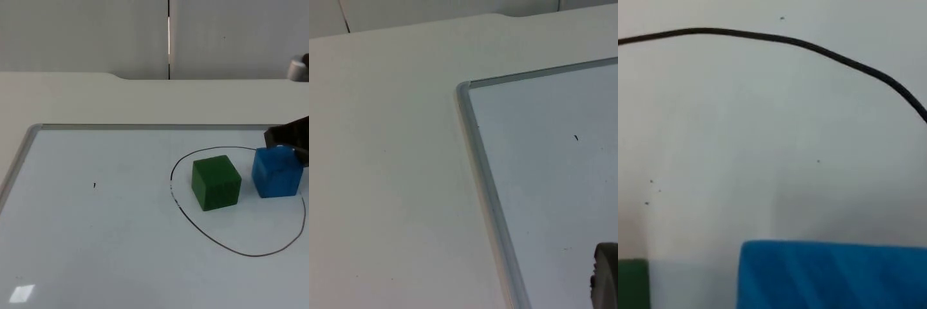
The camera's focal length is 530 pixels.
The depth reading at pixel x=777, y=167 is 0.169m.
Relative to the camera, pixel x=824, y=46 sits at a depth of 0.174m.
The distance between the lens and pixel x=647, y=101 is 0.182m.
